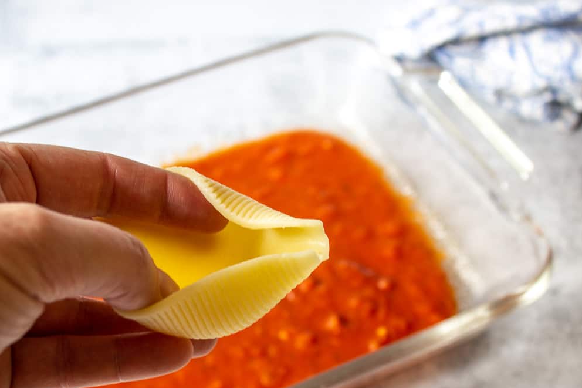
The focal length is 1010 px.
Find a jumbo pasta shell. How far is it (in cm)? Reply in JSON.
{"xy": [228, 264], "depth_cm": 26.7}
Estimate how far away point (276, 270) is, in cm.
24.6
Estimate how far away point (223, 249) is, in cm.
27.1
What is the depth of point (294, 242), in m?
0.257
